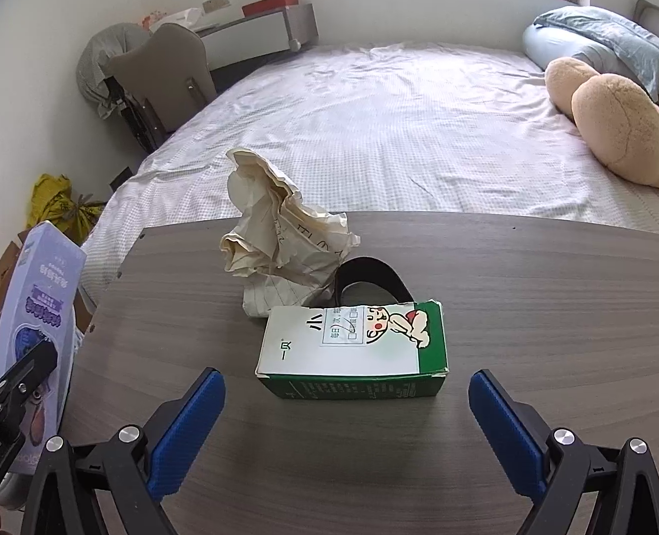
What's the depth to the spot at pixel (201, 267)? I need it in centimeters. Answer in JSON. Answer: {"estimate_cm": 21.5}
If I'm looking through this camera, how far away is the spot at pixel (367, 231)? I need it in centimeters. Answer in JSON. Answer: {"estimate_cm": 20.5}
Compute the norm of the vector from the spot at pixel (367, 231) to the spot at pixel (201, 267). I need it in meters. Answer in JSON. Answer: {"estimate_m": 0.124}
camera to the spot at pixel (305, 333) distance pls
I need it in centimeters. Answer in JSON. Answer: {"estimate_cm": 13.1}
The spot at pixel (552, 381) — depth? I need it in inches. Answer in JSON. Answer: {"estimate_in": 4.5}
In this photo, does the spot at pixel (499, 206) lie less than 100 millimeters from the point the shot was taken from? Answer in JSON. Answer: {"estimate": false}
